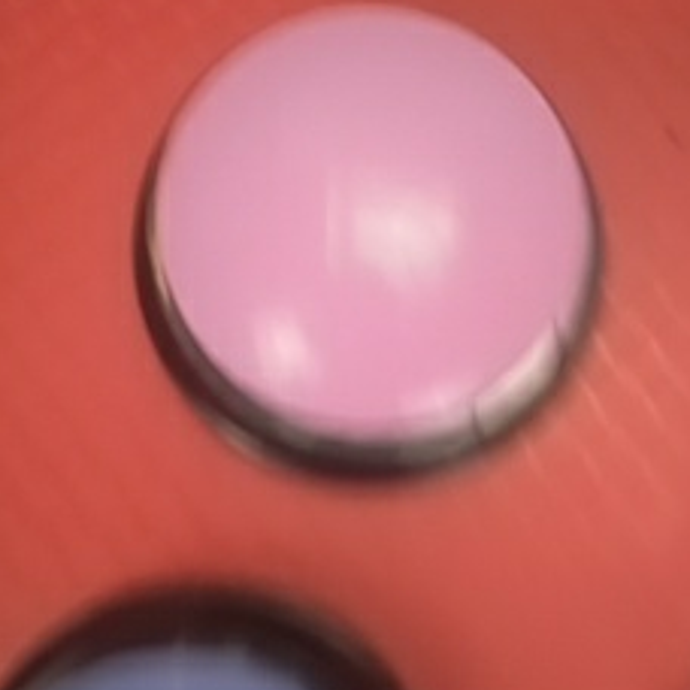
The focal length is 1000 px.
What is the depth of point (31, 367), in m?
0.19
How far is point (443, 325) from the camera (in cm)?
16.0
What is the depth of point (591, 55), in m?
0.20
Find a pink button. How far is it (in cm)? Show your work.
Pixel: (370, 213)
Edge pixels: (146, 236), (594, 236)
Size in pixels = 594 - 146 = 448 px
True size ≈ 7.3 cm
Depth = focal length × true size / size in pixels = 1000 × 7.3 / 448 = 16.3 cm
